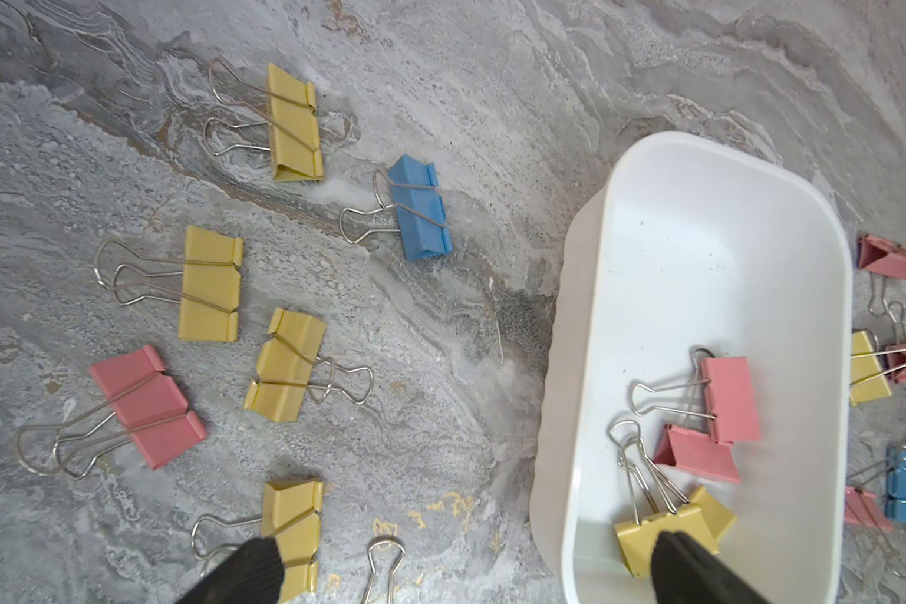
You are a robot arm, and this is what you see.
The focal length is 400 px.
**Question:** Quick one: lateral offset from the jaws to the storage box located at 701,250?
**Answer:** 6.5 inches right.

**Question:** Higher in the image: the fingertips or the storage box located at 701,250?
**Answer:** The storage box located at 701,250 is higher in the image.

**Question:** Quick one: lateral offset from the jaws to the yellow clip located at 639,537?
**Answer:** 4.0 inches right.

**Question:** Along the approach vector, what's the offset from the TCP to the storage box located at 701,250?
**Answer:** Something like 8.1 inches.

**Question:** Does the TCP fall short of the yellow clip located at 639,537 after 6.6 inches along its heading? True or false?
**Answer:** False

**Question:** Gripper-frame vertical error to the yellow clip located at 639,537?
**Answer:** The gripper should go 4.8 inches down.

